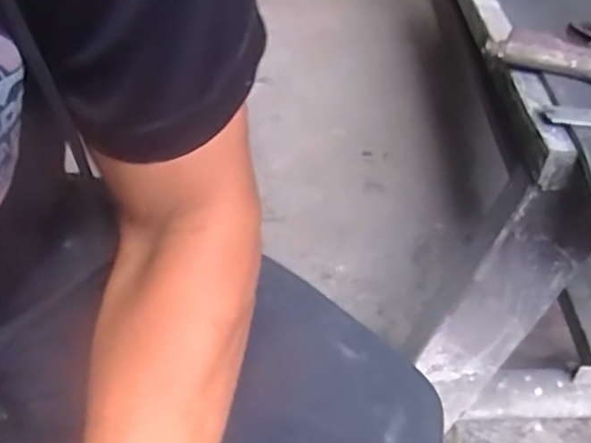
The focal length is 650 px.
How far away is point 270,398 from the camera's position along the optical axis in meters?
0.371

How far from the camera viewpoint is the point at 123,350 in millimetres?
332

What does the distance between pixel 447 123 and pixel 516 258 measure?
2.216 ft

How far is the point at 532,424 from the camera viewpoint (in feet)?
2.131

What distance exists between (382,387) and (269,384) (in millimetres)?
71

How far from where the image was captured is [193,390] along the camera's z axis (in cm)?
33.4

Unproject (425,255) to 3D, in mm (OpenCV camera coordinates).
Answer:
(177, 47, 879)

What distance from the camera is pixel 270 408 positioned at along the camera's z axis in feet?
1.211

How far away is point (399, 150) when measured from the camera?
43.00 inches

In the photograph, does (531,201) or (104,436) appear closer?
(104,436)

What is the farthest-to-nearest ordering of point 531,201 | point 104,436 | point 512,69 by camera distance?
point 512,69 → point 531,201 → point 104,436

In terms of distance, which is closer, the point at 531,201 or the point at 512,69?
the point at 531,201

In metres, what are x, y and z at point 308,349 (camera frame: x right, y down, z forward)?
(0.009, 0.079, 0.396)

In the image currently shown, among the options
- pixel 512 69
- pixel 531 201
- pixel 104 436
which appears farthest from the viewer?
pixel 512 69

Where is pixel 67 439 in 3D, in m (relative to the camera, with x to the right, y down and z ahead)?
(-0.198, 0.191, 0.569)

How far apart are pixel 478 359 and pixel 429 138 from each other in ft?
2.062

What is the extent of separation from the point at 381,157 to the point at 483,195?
19.5 cm

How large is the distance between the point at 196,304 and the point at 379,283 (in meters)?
0.559

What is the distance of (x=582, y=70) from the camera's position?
51.6 cm

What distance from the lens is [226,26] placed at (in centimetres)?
31.2

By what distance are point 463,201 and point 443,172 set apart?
0.091 metres

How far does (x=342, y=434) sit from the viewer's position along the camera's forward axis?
365 mm
